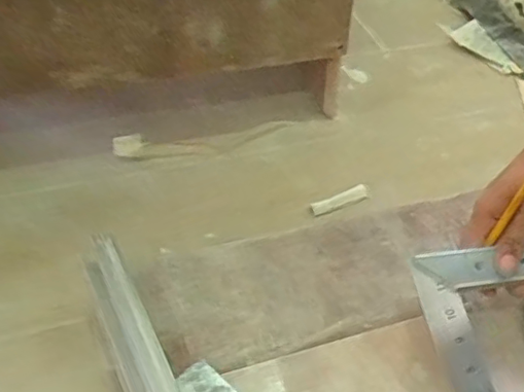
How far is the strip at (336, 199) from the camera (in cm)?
72.8
